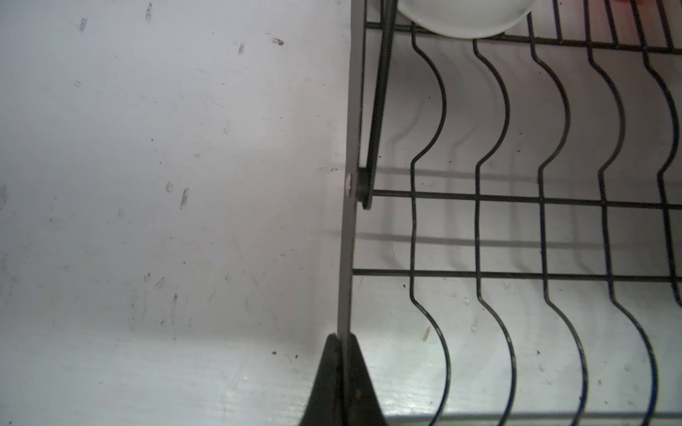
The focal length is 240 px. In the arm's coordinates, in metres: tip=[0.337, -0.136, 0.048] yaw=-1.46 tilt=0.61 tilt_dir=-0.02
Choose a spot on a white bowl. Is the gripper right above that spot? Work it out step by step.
White bowl: pixel (464, 18)
Where the gripper would land: (331, 315)
Gap right in the image ≈ 0.082 m
Gap up in the image ≈ 0.167 m
Image right, in the arm's axes = (cos(yaw), sin(yaw)) = (cos(-1.46), sin(-1.46)) = (0.111, -0.994)
Image up, in the arm's axes = (-sin(yaw), cos(yaw)) = (0.994, 0.111)
Move = gap right × image right + gap up × image up = 0.082 × (0.111, -0.994) + 0.167 × (0.994, 0.111) = (0.175, -0.063) m
New position = tip + move = (0.337, -0.136) + (0.175, -0.063) = (0.512, -0.199) m
Length of the move = √(0.175² + (-0.063)²) = 0.186 m
Lined up (within 0.02 m)? 0.186 ≥ 0.02, so no
